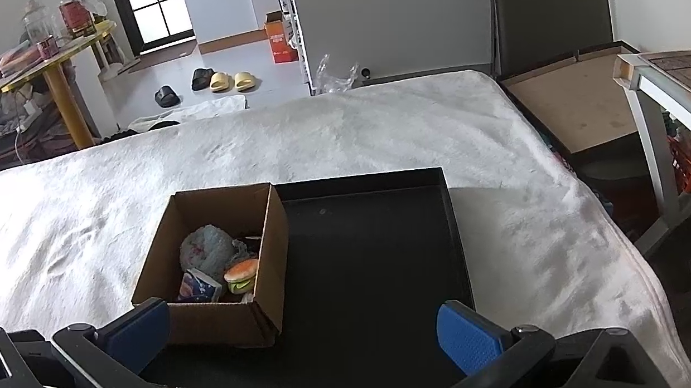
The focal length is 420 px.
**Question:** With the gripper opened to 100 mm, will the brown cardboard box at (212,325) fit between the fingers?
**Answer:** no

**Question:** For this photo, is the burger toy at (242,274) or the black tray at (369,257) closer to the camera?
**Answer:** burger toy

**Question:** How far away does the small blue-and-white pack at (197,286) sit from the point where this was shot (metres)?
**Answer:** 0.452

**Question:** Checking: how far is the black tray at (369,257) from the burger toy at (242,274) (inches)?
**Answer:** 6.5

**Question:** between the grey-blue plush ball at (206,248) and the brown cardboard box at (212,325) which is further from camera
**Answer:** grey-blue plush ball

